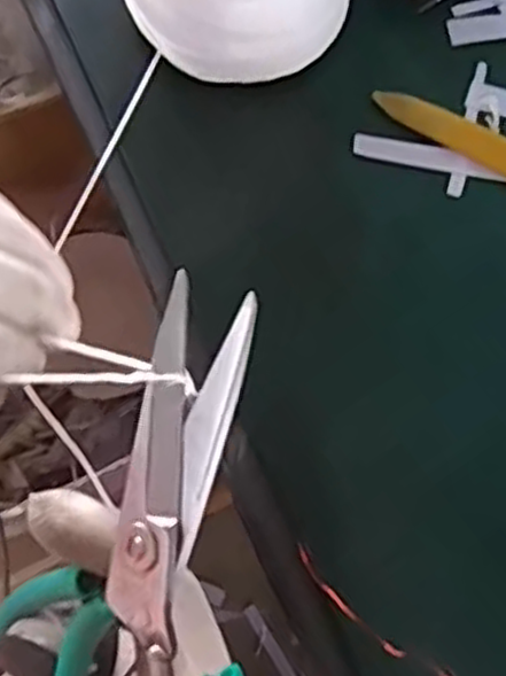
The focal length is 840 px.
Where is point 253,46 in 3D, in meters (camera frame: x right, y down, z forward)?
(0.000, -0.137, 0.392)

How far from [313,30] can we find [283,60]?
0.068 ft

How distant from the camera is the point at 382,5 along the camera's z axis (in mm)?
439

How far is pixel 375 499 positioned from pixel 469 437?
0.167ft

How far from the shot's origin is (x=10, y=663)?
0.240 metres

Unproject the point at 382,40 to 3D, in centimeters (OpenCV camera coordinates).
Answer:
(6.7, -15.3, 43.2)

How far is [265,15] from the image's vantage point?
0.373 m

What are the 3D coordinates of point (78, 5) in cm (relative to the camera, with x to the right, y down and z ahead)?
(-9.1, -17.3, 43.5)

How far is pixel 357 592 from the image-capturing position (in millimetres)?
333

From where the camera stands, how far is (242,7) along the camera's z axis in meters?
0.369

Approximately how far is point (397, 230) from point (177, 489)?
0.726ft

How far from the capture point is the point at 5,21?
1.399m

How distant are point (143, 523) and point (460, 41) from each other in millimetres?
331

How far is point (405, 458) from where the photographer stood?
36.1cm

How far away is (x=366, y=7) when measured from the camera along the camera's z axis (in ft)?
1.432

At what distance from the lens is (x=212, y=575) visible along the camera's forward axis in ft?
3.635
